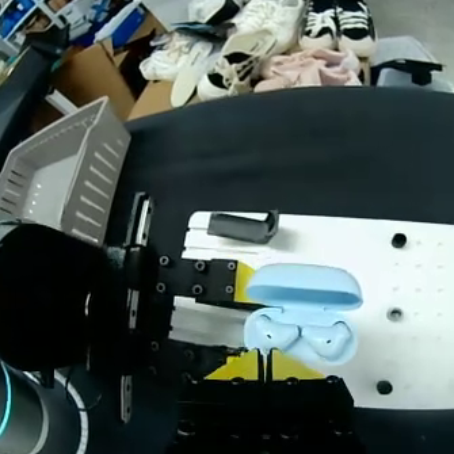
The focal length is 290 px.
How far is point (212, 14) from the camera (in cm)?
63.1
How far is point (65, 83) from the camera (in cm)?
104.1
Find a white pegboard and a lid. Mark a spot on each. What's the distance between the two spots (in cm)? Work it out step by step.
White pegboard: at (432, 350), depth: about 19.2 cm
Lid: at (279, 285), depth: about 11.0 cm
Offset in the image plane: about 14.8 cm
Depth offset = 19.2 - 11.0 = 8.2 cm
Straight-line distance = sqrt(offset in the image plane^2 + depth offset^2) = sqrt(14.8^2 + 8.2^2) = 16.9 cm
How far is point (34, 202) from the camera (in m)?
0.423
